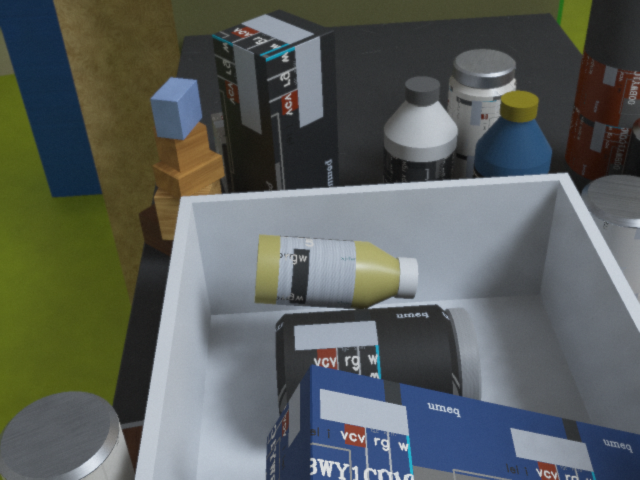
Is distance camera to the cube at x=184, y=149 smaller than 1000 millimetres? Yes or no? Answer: Yes.
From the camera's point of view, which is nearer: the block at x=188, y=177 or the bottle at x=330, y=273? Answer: The bottle.
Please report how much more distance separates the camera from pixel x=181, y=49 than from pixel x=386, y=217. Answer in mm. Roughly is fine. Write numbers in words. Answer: Five hundred fifty-three millimetres.
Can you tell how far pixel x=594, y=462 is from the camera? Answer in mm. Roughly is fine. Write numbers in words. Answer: Four hundred thirteen millimetres.
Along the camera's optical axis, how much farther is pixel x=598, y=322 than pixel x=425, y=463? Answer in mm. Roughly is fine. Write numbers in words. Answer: One hundred sixty-four millimetres.
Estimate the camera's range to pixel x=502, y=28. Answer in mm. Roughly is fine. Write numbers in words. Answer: One thousand one hundred thirty millimetres.
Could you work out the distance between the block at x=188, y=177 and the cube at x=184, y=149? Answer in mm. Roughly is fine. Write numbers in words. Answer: Twenty-five millimetres.
